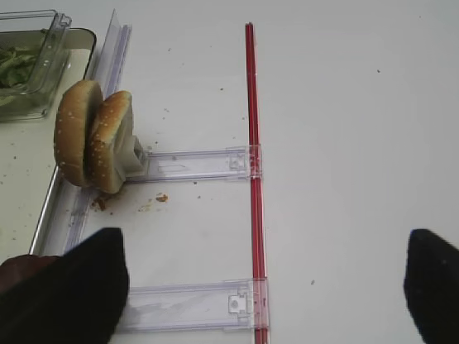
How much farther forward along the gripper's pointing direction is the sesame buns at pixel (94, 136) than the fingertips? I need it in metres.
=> About 0.208 metres.
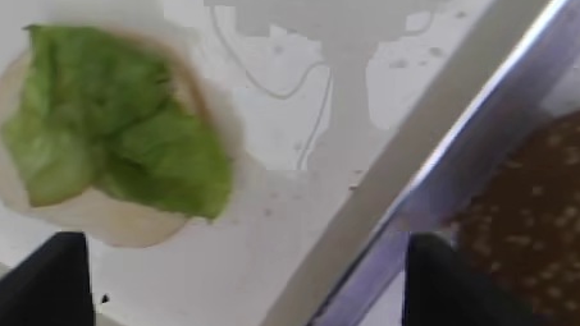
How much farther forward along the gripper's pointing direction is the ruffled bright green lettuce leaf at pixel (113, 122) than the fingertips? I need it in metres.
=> About 0.101 metres.
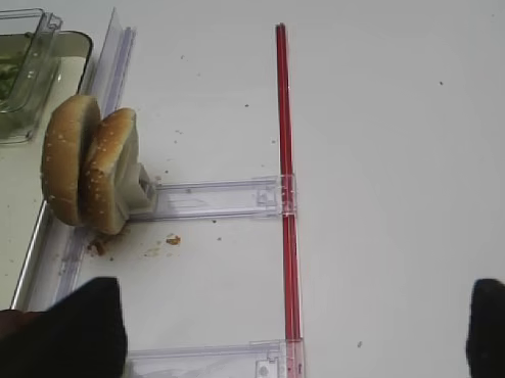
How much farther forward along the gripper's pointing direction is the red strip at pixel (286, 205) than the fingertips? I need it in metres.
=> About 0.268 metres.
